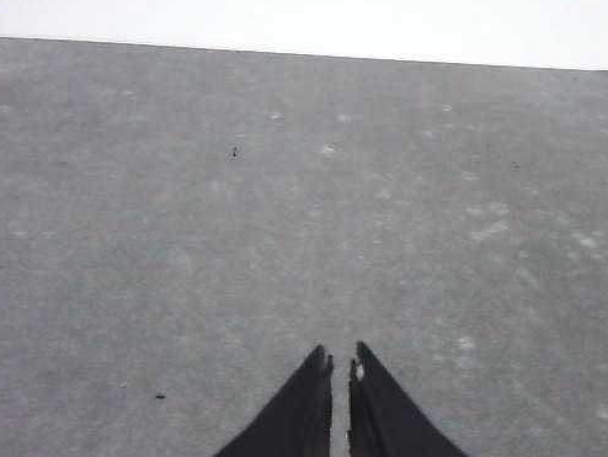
Input: Judging by depth only, is the surface at (459, 297) nearer to the viewer than the surface at (273, 102)? (Y/N)
Output: Y
Input: Is it the surface at (267, 351) or the surface at (1, 33) that's farther from the camera?
Output: surface at (1, 33)
Input: Given 720 millimetres, is the surface at (399, 298) nearer the camera than that? (Y/N)
Output: Y
Input: What depth would a depth sensor at the camera report for the surface at (575, 398)? (Unit: mm) Leave out the unit.
Output: 260
